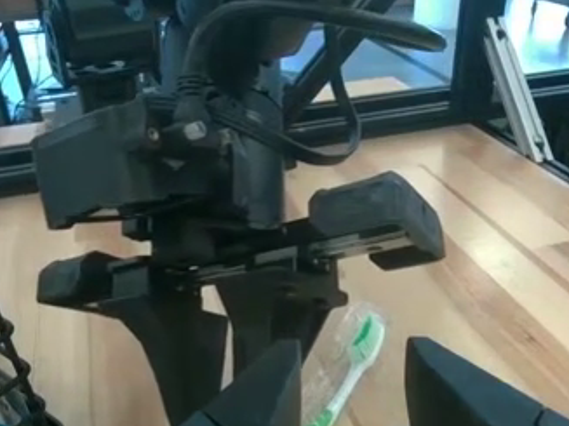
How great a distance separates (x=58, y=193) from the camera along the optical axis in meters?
0.20

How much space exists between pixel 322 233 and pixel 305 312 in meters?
0.04

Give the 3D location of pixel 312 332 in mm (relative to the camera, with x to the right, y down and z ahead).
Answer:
(12, 50, 233)

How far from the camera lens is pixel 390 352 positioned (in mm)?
310

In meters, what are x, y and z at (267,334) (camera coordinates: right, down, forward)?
(-0.006, 0.047, 0.213)

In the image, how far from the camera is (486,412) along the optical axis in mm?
71

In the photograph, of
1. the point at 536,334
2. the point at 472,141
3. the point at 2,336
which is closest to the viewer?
the point at 2,336

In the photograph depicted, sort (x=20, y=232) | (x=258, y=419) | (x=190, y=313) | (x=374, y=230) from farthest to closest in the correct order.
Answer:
(x=20, y=232), (x=190, y=313), (x=374, y=230), (x=258, y=419)

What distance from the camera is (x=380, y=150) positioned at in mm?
556

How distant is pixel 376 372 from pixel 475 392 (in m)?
0.23

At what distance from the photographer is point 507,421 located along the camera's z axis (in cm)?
6.8

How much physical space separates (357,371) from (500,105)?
40.6 centimetres

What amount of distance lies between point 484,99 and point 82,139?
0.50 m

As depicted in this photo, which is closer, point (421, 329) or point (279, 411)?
point (279, 411)

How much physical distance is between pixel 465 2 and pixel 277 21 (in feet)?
1.33

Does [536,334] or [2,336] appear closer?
[2,336]

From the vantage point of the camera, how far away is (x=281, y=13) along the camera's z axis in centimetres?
20.6

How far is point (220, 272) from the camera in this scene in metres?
0.24

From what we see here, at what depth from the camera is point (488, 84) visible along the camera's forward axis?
585mm

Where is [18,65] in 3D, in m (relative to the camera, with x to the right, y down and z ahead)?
(-1.240, -0.686, 2.726)

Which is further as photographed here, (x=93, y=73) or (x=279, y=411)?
(x=93, y=73)

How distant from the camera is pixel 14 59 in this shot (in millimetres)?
2707

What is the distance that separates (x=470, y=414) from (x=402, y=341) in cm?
25.3
